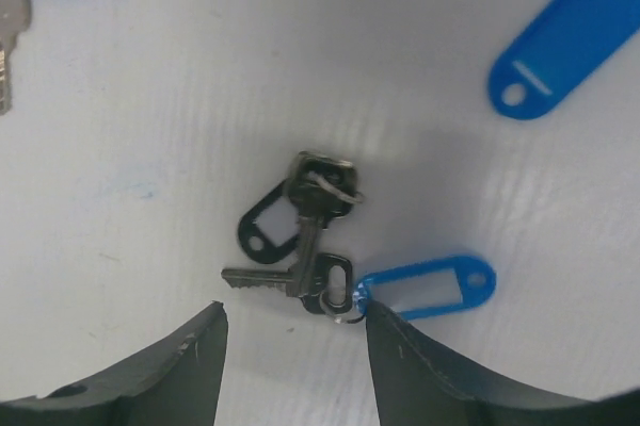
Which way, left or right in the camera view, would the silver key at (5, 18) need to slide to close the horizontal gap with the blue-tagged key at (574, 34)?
Right

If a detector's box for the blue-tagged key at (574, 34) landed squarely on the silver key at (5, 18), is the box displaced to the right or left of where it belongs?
Left

